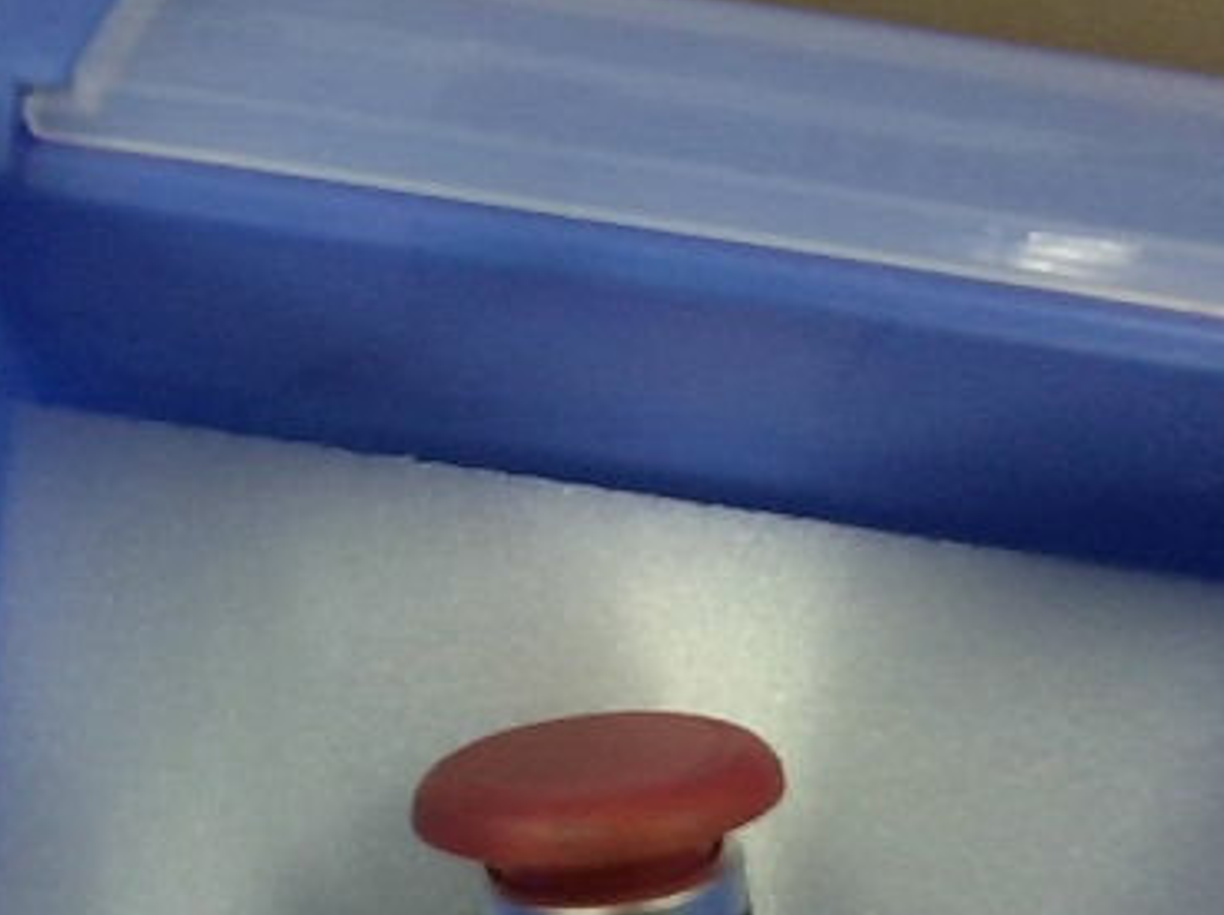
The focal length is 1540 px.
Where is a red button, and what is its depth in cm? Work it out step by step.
Position in the image: (602, 793)
Opposite edges: (412, 808), (767, 808)
Span in the image = 767 - 412 = 355 px
Physical span ≈ 3.7 cm
Depth = focal length × physical span / span in the image = 1540 × 3.7 / 355 = 16.1 cm
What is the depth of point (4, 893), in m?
0.18
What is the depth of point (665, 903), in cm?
15.3
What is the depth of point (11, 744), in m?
0.18
